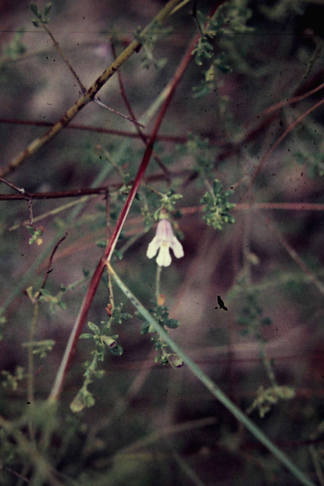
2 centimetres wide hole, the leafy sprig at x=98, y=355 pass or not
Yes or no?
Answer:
Yes.
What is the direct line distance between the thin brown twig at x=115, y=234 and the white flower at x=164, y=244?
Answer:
About 1.3 centimetres.
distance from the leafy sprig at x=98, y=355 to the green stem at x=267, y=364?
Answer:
About 4.6 centimetres.
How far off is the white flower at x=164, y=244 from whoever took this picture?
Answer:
About 8.9 centimetres.
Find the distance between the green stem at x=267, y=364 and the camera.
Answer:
About 10.4 centimetres.
